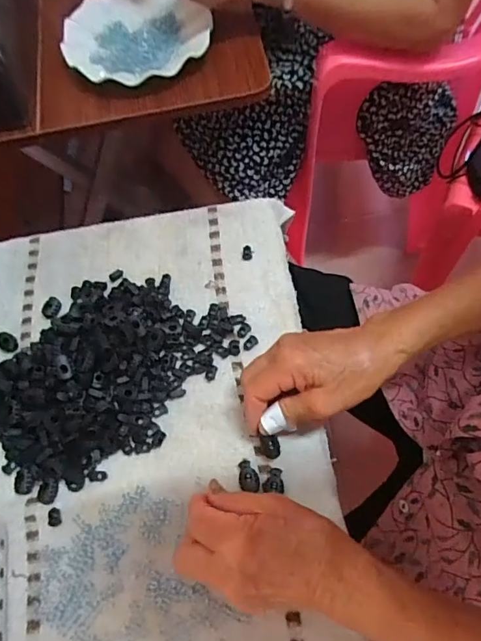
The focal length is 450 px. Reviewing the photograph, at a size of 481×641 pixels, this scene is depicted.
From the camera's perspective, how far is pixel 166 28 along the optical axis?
633 mm

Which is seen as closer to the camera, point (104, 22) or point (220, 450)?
point (220, 450)

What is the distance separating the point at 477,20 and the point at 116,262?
0.749m

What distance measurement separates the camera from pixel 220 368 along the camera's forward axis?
0.430m

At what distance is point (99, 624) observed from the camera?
0.330 metres

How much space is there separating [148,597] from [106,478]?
106mm

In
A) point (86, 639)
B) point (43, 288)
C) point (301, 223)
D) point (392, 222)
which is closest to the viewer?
point (86, 639)

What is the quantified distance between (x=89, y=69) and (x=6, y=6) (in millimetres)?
136

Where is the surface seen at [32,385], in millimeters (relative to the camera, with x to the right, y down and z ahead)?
(-182, 59, 399)

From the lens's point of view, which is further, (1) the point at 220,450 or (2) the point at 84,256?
(2) the point at 84,256

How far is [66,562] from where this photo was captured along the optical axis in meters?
0.355

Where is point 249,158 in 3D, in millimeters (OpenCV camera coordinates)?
(17, -266, 792)

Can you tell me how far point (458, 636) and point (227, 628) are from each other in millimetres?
164

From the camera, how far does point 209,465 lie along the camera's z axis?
385 mm

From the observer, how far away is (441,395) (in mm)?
417

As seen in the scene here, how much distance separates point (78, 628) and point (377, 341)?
32.2 cm

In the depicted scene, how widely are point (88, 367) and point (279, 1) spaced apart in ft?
1.615

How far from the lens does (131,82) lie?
577 millimetres

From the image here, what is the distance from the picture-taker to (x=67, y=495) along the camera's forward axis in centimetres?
38.1

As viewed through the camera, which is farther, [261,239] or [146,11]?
[146,11]

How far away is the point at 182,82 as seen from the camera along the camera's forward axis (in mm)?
587

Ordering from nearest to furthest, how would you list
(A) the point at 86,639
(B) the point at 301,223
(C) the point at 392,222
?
(A) the point at 86,639 → (B) the point at 301,223 → (C) the point at 392,222

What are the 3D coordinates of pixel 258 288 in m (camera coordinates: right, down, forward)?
(0.019, -0.030, 0.469)
